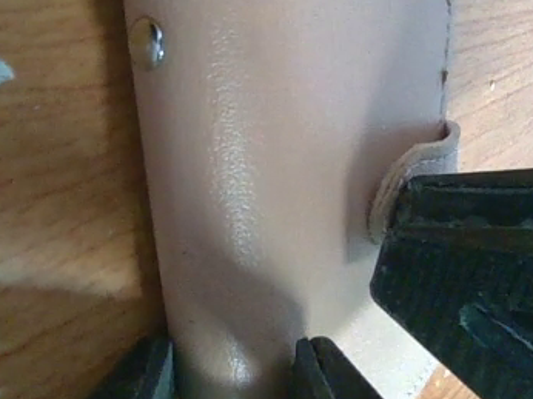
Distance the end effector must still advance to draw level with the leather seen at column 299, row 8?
13 millimeters

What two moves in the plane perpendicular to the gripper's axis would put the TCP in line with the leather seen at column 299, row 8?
9 millimeters right / 55 millimeters up

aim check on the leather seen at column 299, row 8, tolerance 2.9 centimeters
no

